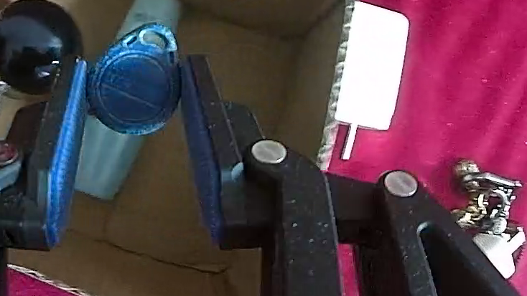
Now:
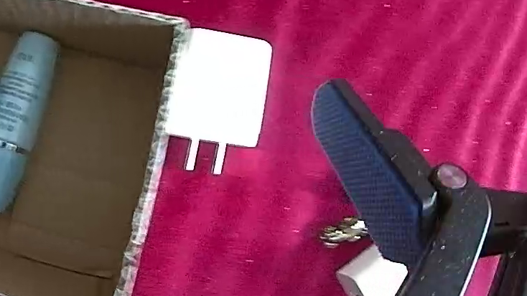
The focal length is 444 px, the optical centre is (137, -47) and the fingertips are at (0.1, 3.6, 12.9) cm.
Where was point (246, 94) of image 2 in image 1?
[387, 72]
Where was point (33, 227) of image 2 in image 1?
[140, 216]
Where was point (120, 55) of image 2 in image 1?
[253, 21]
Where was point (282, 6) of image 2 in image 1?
out of view
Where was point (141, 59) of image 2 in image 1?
[279, 27]
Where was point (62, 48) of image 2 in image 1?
[185, 9]
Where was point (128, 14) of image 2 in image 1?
out of view
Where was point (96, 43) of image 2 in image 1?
[232, 5]
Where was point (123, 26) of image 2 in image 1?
out of view
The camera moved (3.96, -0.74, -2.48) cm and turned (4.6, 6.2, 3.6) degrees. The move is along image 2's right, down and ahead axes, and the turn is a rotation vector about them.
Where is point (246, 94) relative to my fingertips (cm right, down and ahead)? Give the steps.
Match in image 1: (387, 72)
Lens distortion: too large to triangulate
Depth ≈ 19.3 cm
Right of the camera ≈ 5.0 cm
Down from the camera ≈ 6.5 cm
Offset = (right, down, depth) - fingertips = (5.0, 6.5, 19.3) - (0.1, 3.6, 12.9) = (4.9, 2.9, 6.4) cm
Would closing now pinch that exact spot? no
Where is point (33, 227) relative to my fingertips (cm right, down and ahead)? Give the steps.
Match in image 1: (140, 216)
Lens distortion: too large to triangulate
Depth ≈ 17.6 cm
Right of the camera ≈ -4.9 cm
Down from the camera ≈ 12.9 cm
Offset = (right, down, depth) - fingertips = (-4.9, 12.9, 17.6) - (0.1, 3.6, 12.9) = (-5.0, 9.3, 4.7) cm
Would closing now pinch that exact spot? no
